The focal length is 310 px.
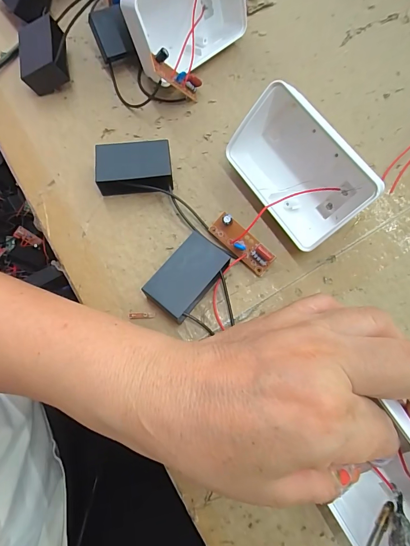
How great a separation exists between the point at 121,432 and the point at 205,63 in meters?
0.261

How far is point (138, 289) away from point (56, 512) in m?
0.239

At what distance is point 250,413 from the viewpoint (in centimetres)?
11.3

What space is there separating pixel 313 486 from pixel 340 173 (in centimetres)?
16.2

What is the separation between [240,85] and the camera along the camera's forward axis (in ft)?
0.809

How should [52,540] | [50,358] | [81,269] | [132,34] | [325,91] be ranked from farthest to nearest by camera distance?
[52,540], [325,91], [132,34], [81,269], [50,358]

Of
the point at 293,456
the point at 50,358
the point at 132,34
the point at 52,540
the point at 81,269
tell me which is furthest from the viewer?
the point at 52,540

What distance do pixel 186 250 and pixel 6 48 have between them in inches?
8.85

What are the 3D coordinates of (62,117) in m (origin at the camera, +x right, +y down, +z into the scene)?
(-0.107, -0.117, 0.235)

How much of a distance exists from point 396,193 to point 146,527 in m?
0.384

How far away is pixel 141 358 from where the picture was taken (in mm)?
141

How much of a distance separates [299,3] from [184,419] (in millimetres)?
336

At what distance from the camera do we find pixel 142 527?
1.045 ft

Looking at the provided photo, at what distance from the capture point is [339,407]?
0.107 metres

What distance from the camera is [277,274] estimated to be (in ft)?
0.664

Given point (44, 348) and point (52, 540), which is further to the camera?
point (52, 540)

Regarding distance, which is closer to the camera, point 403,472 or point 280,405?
point 280,405

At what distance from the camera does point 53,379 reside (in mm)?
136

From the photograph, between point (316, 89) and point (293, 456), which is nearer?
point (293, 456)

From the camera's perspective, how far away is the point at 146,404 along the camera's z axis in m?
0.128

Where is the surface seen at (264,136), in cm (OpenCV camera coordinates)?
(4.1, -9.3, 21.4)

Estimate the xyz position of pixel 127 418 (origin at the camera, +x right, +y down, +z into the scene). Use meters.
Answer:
(-0.032, 0.060, 0.129)

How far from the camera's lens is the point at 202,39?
9.61 inches
